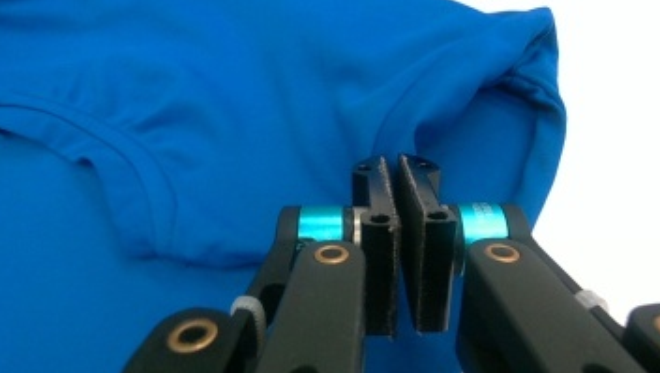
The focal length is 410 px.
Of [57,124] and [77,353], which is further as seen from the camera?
[57,124]

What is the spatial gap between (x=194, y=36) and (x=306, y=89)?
67 mm

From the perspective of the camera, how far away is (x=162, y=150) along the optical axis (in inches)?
6.87

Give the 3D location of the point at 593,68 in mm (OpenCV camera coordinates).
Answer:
(112, -50, 168)

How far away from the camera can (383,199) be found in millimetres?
92

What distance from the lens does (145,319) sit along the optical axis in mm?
148

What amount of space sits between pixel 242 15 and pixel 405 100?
9.7 centimetres

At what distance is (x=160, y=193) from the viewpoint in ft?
0.533

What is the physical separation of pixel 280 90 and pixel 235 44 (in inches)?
1.43

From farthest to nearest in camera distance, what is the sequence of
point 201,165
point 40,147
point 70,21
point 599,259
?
point 70,21
point 40,147
point 201,165
point 599,259

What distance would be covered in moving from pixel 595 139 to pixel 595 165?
1.1cm

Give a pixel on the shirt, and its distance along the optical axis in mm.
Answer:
(235, 81), 187 mm

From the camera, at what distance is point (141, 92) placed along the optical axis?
189mm

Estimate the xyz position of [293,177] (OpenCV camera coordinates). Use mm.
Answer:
(-14, -4, 166)

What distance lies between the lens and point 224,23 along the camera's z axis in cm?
20.2

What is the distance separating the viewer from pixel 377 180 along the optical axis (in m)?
0.103

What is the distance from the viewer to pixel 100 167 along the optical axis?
6.76 inches

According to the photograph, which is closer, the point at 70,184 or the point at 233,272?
the point at 233,272
